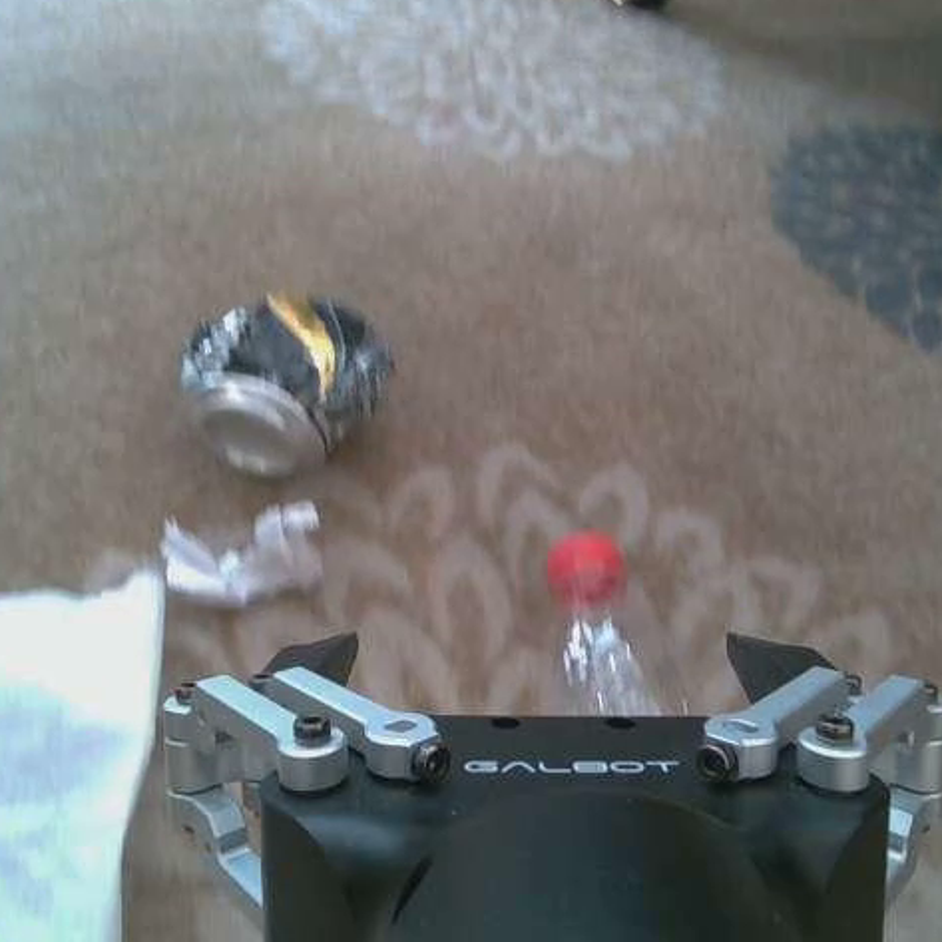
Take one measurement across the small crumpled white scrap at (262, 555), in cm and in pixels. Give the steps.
Physical span ≈ 6.2 cm
Opposite edges: (166, 568), (316, 548)
Span in the image = √((316 − 166)² + (568 − 548)²) = 151 px
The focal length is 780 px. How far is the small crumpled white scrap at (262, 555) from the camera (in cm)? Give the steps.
Depth = focal length × physical span / span in the image = 780 × 6.2 / 151 = 32.0 cm
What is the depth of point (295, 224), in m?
0.516
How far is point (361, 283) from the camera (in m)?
0.485
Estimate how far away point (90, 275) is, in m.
0.455
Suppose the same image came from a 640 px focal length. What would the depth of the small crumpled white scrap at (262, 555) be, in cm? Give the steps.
Depth = focal length × physical span / span in the image = 640 × 6.2 / 151 = 26.3 cm
